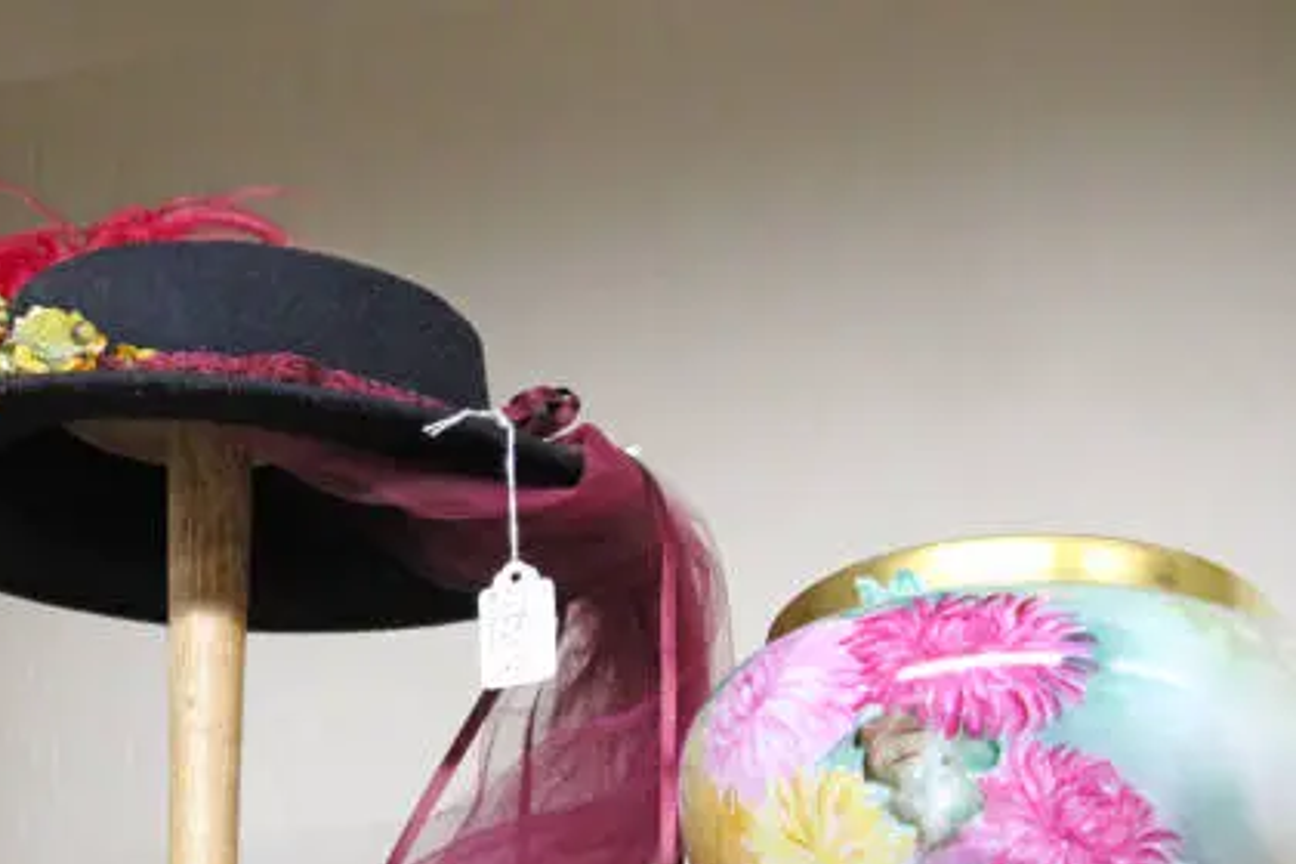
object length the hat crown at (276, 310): 0.19 meters
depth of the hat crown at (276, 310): 2.27 meters
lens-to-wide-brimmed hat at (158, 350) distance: 2.26 meters
